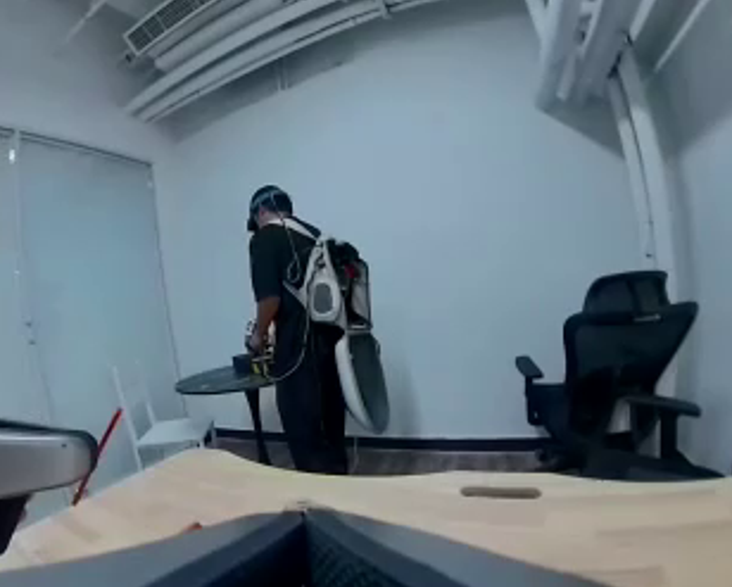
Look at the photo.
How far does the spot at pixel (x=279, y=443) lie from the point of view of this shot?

242 cm

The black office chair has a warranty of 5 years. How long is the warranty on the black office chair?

5 years

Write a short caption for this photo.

Working at a round table

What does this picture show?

A person in dark clothes and a cap, wearing a backpack-like device, stands at a small round table in a white-walled room, with a black office chair to the right and a wooden surface in the foreground.

